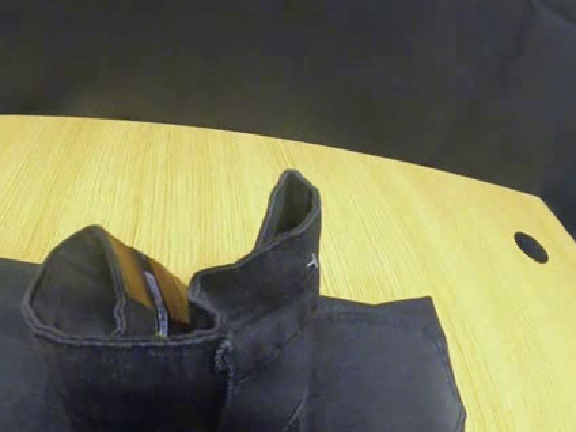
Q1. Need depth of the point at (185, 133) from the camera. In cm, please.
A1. It's roughly 46.4 centimeters from the lens.

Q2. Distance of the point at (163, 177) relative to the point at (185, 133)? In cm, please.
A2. I get 9.7 centimeters.

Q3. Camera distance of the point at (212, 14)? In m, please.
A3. It's about 0.382 meters away.

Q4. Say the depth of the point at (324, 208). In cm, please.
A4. Looks like 40.8 centimeters.

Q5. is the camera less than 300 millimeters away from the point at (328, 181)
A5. no

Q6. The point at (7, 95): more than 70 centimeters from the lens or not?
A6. no

